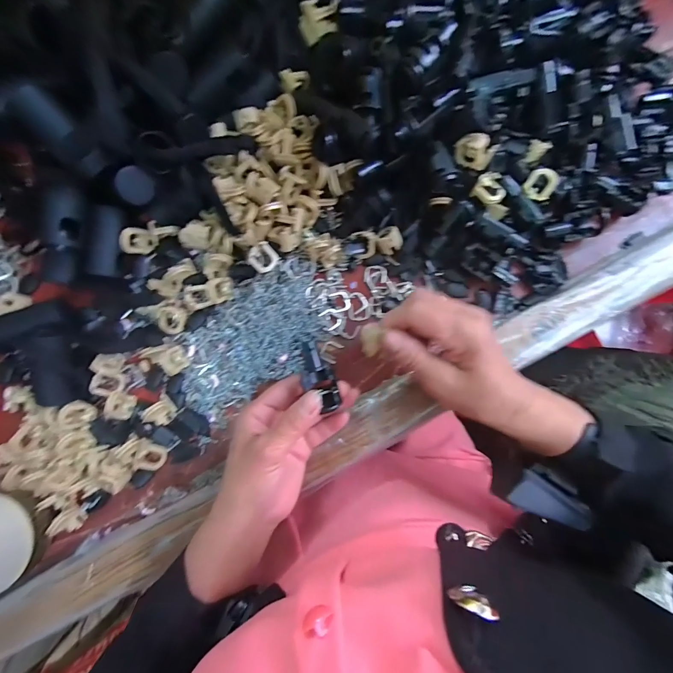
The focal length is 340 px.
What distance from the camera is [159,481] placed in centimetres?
30.5

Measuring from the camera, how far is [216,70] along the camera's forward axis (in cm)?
28.9

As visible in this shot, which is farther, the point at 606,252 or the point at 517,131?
the point at 606,252

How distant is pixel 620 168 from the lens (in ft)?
1.066

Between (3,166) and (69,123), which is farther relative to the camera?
(3,166)

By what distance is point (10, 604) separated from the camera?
281mm

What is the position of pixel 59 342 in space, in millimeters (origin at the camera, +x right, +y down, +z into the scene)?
(-231, 5, 281)

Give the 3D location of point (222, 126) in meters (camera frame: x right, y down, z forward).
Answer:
(-0.104, -0.191, 0.307)

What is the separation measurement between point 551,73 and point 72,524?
55.7 cm

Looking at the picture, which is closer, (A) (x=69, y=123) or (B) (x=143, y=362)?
(A) (x=69, y=123)

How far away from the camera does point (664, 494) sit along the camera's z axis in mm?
214

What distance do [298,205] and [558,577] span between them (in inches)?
12.64

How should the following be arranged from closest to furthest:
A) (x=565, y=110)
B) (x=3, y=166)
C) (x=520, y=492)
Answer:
1. (x=520, y=492)
2. (x=565, y=110)
3. (x=3, y=166)

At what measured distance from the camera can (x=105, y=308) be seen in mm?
324

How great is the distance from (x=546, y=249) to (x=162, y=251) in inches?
14.22

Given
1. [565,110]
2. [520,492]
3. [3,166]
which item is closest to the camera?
[520,492]

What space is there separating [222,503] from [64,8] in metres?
0.348

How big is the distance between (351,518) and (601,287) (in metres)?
0.307

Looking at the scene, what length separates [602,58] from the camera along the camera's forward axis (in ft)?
0.918

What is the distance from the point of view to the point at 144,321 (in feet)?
1.050

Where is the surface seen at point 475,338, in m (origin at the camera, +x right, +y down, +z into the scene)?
(0.087, 0.001, 0.211)

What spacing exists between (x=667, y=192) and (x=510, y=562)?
376 mm

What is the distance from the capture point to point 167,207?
11.98 inches
